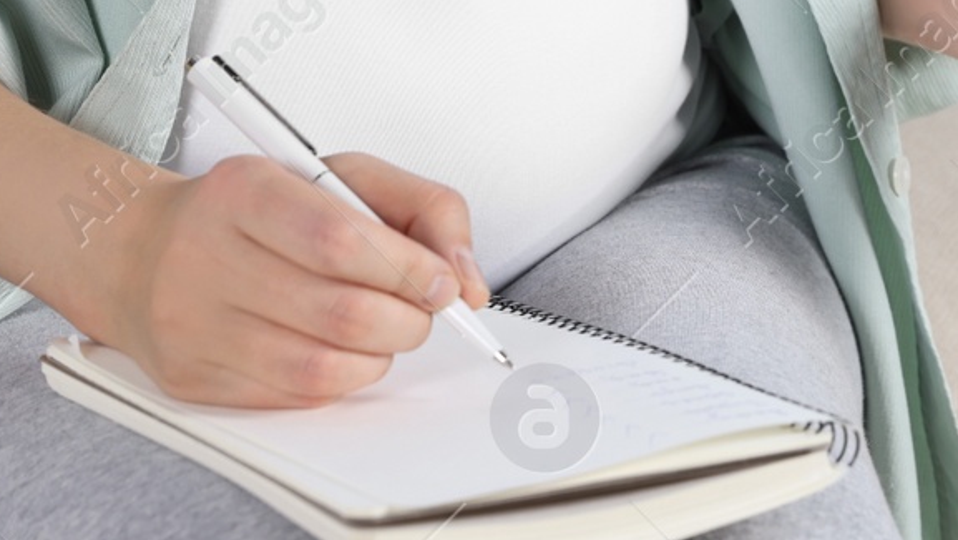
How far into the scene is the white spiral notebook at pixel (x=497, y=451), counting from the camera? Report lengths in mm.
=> around 952 mm
